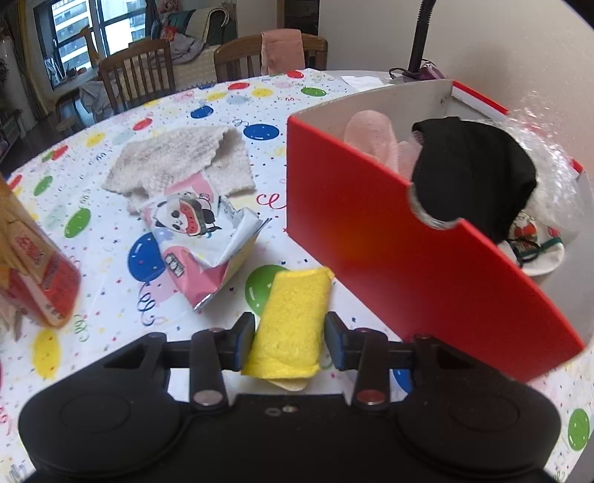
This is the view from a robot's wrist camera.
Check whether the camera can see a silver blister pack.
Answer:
no
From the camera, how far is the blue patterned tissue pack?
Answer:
I don't see any blue patterned tissue pack in this image.
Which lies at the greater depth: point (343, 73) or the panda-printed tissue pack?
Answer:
point (343, 73)
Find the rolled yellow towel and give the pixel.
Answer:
(293, 316)
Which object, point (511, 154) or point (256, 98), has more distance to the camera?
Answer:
point (256, 98)
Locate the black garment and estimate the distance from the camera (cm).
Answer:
(475, 174), 16.2 centimetres
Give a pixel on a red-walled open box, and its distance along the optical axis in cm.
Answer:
(408, 252), 13.6 centimetres
